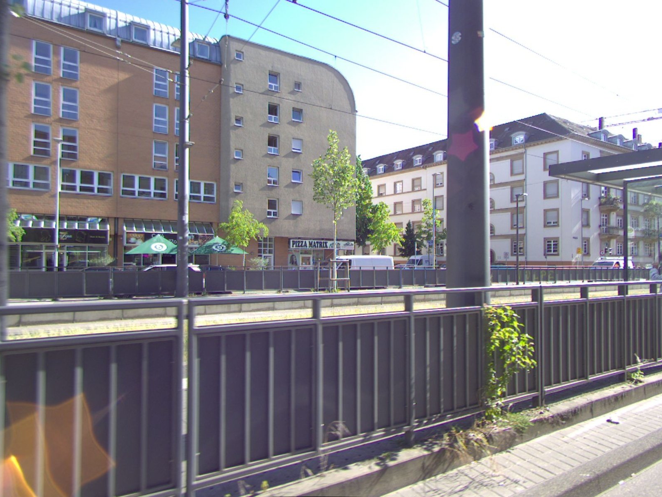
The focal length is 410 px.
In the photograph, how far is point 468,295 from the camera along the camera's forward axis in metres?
3.42

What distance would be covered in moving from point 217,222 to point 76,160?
36.3ft

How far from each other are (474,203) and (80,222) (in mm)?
31461

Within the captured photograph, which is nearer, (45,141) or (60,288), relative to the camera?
(60,288)

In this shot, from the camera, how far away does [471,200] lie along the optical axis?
11.4 feet

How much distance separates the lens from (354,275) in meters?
16.9

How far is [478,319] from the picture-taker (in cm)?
302

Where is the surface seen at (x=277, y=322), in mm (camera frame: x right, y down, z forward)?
(-1147, 1520, 8714)

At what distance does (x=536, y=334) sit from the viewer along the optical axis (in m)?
3.42

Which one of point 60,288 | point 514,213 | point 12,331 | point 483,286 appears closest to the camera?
point 483,286

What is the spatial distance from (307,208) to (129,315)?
28552 mm

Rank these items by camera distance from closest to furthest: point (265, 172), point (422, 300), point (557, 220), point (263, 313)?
point (263, 313)
point (422, 300)
point (265, 172)
point (557, 220)

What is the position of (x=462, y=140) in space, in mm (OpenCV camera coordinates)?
(1092, -860, 3436)

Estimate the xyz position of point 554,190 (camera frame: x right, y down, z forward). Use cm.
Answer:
(2541, -630, 4740)

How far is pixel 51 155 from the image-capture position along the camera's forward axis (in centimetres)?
2764

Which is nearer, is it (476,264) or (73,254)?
(476,264)

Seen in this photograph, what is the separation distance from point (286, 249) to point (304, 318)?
1119 inches

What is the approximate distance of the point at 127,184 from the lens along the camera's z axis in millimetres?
30355

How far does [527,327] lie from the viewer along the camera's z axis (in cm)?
338

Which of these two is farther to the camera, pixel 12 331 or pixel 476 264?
pixel 12 331

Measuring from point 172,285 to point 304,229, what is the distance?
2463 centimetres

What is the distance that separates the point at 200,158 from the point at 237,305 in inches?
981

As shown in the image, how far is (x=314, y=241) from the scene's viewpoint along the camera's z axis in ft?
125
